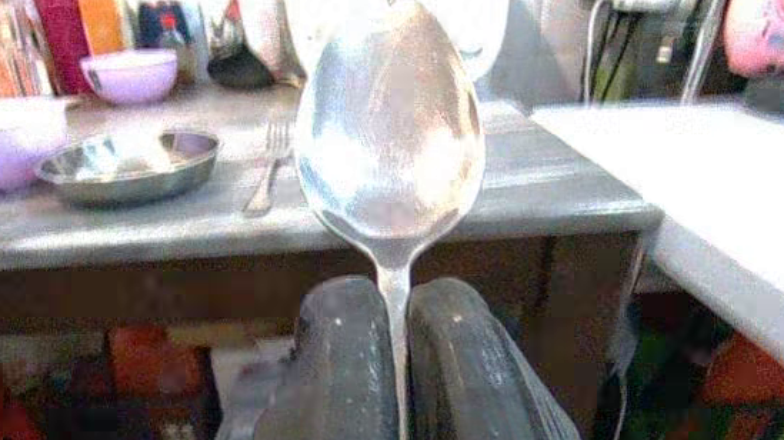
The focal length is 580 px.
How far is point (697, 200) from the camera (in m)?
0.402
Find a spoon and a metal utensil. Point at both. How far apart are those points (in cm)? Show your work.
Spoon: at (389, 130), depth ≈ 11.8 cm
Metal utensil: at (86, 186), depth ≈ 43.3 cm
Gap across the image ≈ 20.6 cm
Depth gap = 43.3 - 11.8 = 31.5 cm
Total distance = √(gap across the image² + depth gap²) = √(20.6² + 31.5²) = 37.6 cm
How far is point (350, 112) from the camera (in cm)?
11.9
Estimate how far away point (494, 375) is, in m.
0.068
